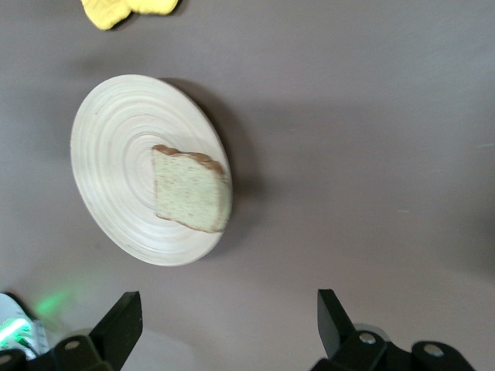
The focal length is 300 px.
Can you work out the 3D position of the bread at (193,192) relative to the camera? Please use x right, y down, z forward and give the numbers in inches.
(-3.1, 0.3, 16.8)
